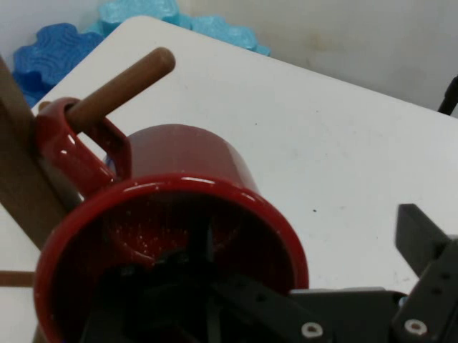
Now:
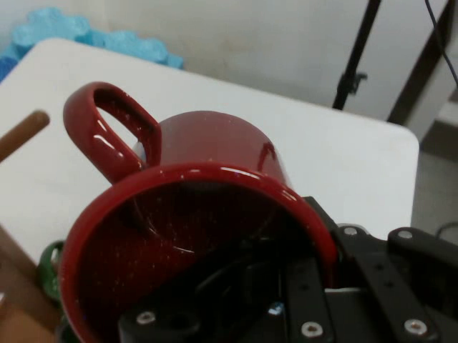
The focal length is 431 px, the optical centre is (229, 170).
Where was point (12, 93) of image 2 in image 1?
[95, 69]
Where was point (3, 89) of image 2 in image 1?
[87, 63]
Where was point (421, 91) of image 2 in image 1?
out of view
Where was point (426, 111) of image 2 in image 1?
out of view
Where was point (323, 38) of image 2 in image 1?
[424, 40]
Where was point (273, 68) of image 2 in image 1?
[361, 70]
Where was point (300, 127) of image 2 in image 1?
[410, 129]
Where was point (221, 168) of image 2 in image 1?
moved
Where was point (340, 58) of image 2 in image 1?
[441, 63]
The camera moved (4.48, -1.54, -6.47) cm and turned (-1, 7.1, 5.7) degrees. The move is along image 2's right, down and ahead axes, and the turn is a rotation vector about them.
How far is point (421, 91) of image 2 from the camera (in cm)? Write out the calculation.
Match in image 1: out of view, so can't triangulate
Estimated depth ≈ 113.2 cm
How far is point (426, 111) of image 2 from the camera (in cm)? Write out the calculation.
Match in image 1: out of view, so can't triangulate
Estimated depth ≈ 115.2 cm
